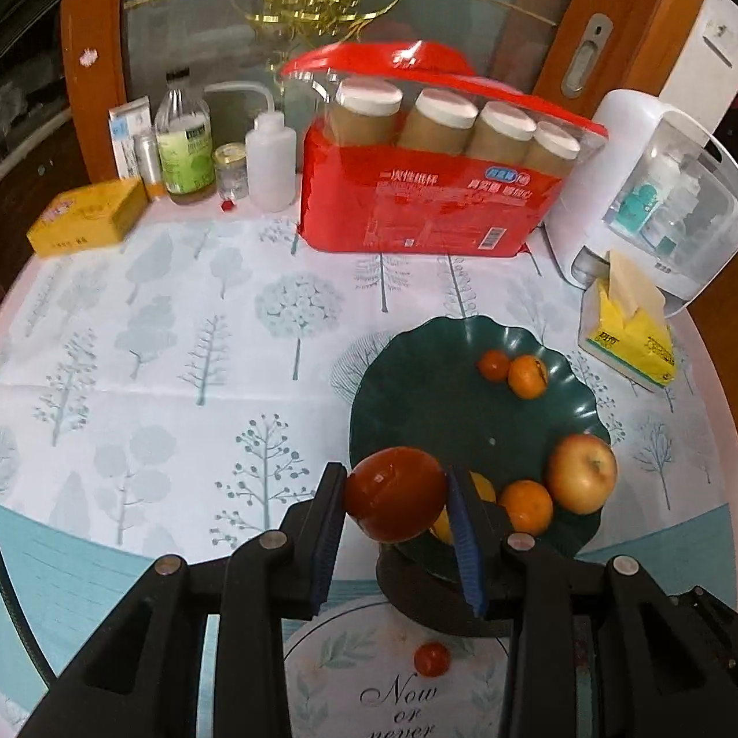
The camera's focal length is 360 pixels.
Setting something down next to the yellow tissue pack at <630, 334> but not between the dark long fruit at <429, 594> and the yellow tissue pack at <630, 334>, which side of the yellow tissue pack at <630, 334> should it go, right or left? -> right
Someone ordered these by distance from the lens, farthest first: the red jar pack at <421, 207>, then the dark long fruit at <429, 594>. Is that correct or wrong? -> correct
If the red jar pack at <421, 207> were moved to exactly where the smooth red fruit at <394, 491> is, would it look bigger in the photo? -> yes
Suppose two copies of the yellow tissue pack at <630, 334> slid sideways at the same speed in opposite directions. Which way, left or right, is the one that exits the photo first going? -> right
